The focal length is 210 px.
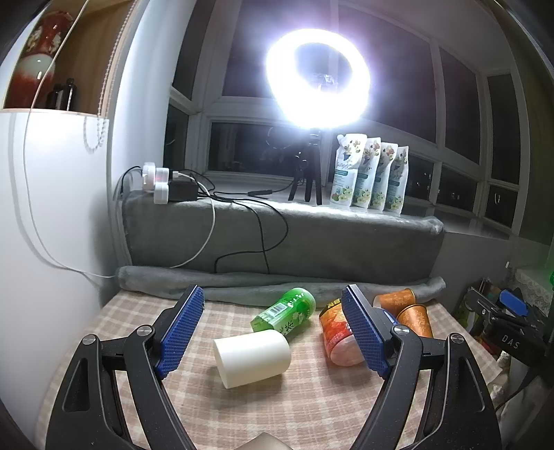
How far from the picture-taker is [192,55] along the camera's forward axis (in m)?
0.789

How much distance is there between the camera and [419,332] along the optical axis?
11.16 inches

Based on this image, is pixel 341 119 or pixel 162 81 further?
pixel 162 81

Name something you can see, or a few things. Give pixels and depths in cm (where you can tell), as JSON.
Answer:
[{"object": "grey blanket", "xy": [277, 239], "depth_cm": 43.6}, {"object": "white cup", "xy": [252, 357], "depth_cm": 23.2}, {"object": "lit ring light", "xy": [317, 78]}, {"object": "white wall", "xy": [52, 208]}, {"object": "tripod", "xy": [306, 173], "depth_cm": 48.6}]

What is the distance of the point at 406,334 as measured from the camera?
0.224 feet

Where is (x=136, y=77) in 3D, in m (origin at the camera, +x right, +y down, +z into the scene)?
(-0.357, -0.400, 0.364)

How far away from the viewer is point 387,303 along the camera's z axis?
37.6 cm

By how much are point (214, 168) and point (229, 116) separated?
30.8cm

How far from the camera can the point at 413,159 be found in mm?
1167

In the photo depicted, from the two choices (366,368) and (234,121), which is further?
(234,121)

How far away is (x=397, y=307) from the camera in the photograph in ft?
1.207

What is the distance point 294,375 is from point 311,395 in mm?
44

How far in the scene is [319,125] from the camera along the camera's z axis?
47.6 centimetres

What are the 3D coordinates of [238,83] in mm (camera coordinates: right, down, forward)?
(-191, -813, 974)

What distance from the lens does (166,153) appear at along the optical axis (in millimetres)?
906

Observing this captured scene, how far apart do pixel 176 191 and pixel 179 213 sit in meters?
0.045

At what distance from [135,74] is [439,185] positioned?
5.892ft

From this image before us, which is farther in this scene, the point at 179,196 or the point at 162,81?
the point at 162,81
